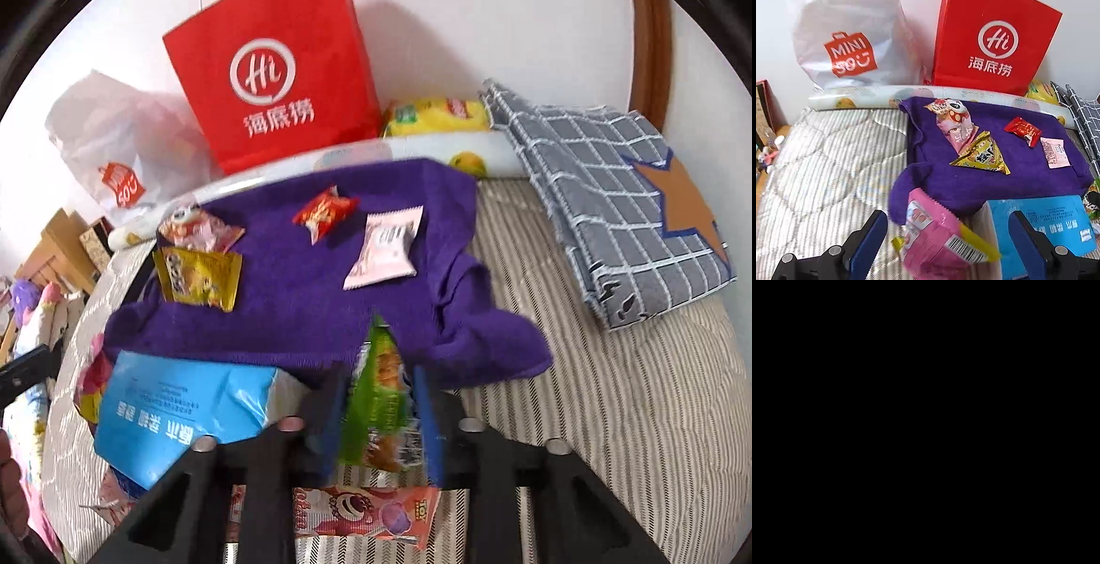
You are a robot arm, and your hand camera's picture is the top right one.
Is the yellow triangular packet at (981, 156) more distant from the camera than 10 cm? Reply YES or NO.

YES

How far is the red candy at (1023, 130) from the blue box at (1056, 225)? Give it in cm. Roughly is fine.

roughly 21 cm

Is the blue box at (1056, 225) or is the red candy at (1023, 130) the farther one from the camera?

the red candy

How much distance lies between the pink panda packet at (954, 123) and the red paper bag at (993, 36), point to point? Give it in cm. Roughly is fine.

roughly 20 cm

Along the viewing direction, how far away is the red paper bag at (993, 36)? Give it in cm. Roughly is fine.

roughly 31 cm

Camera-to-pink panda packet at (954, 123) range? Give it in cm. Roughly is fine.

roughly 28 cm

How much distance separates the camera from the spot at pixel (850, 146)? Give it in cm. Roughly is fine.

roughly 28 cm

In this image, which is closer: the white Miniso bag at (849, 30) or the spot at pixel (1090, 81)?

the white Miniso bag at (849, 30)

